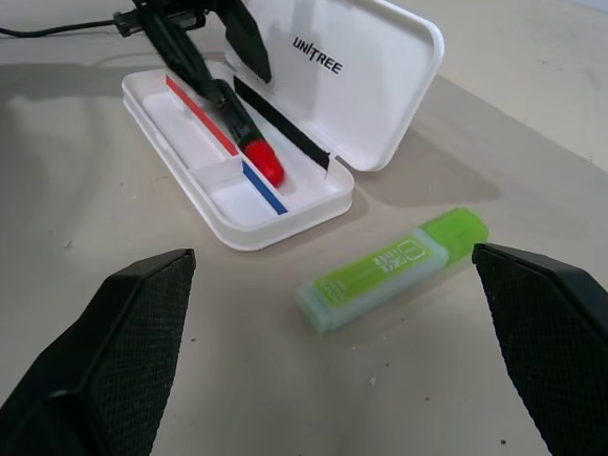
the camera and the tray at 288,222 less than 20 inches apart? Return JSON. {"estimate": true}
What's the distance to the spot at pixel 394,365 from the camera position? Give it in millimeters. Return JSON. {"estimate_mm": 174}
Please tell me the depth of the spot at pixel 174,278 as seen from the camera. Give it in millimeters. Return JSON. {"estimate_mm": 88}
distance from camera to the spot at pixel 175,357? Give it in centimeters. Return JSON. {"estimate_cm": 8.7}
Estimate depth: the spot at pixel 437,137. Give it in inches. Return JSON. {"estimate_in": 12.4}
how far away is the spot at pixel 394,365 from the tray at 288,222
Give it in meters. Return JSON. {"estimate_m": 0.091}
